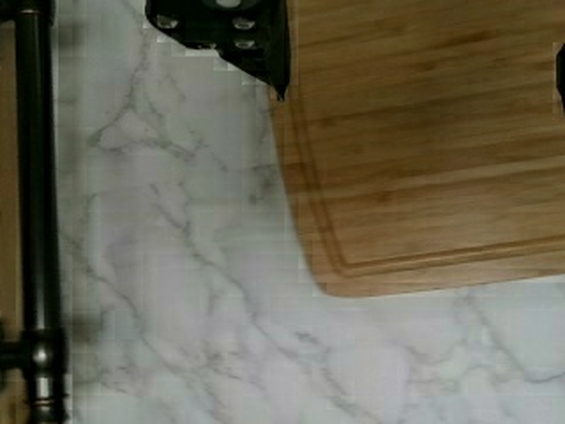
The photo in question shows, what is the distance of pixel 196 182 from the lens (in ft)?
1.38

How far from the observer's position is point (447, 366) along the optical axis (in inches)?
14.37

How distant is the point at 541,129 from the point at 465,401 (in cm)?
18.9

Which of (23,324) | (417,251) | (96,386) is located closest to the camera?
(23,324)

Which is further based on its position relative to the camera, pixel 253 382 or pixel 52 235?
pixel 253 382

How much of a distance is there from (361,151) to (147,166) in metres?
0.17

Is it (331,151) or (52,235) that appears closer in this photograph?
(52,235)

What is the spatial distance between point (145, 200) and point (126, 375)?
131 mm

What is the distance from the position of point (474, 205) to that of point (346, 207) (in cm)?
8.6

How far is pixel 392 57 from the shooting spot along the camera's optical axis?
384mm

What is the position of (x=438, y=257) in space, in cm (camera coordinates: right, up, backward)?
(10.5, -3.0, -36.2)

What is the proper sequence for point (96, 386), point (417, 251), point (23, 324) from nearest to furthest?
point (23, 324) < point (417, 251) < point (96, 386)

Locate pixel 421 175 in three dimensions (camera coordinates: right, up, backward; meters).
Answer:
(0.095, 0.025, -0.370)

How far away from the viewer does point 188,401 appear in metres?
0.40

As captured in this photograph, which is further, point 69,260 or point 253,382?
point 69,260

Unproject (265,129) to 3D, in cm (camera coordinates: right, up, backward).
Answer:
(-1.3, 6.2, -41.4)

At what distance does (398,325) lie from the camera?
37.5 cm

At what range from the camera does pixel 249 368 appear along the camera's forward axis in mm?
395

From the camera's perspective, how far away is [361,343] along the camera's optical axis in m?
0.38

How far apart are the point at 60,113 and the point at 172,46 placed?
0.11 meters

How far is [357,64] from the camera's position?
0.39m

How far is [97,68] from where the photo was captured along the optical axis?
45.0 cm
